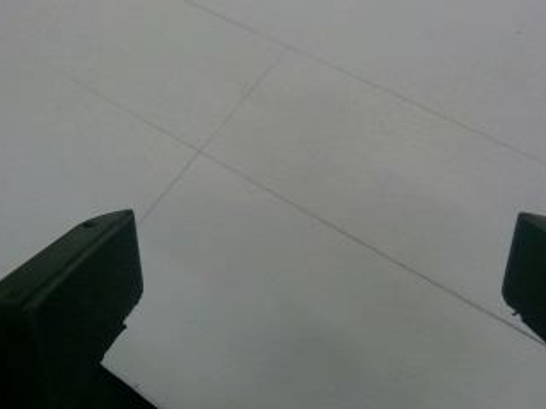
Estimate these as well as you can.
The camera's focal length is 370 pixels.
Query: Depth of pixel [388, 55] from the viewer?
Result: approx. 23.2 centimetres
Query: Judge whether the white mat at pixel [309, 128] lies more than 29 centimetres away from the camera.
Result: nope
Query: Depth reading at pixel [413, 232]?
Result: approx. 18.4 centimetres
Query: Please report the distance between the lens and pixel [227, 385].
Result: approx. 16.1 centimetres
Query: Out of pixel [4, 186] and pixel [99, 60], which one is the farther away?
Result: pixel [99, 60]
Query: Pixel [99, 60] is how far from the white mat at pixel [309, 128]?
Result: approx. 14.2 centimetres
Query: Next, the distance between pixel [4, 186] and pixel [413, 232].
Result: approx. 21.8 centimetres
Query: How far into the scene is pixel [118, 186], counting from the camera?
Result: approx. 20.1 centimetres
